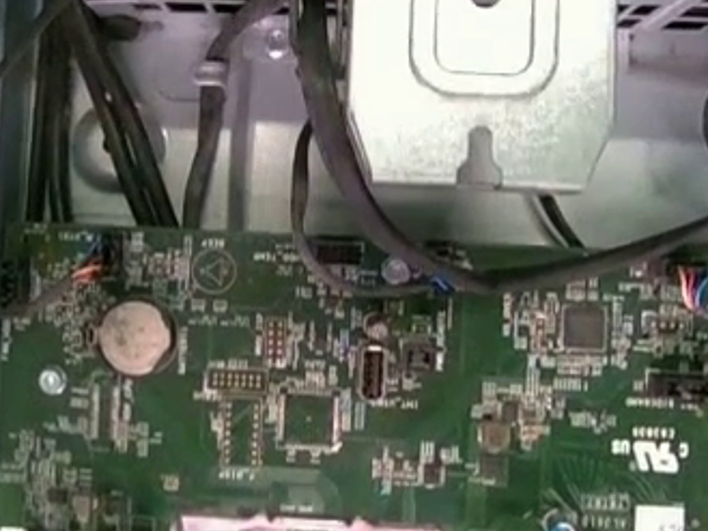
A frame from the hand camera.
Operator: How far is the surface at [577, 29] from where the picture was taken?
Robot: Looks like 15.7 cm.
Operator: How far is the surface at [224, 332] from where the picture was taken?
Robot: Looks like 23.9 cm.
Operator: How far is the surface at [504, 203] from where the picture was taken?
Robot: Looks like 25.3 cm.
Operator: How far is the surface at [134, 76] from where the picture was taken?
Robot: Looks like 25.4 cm.
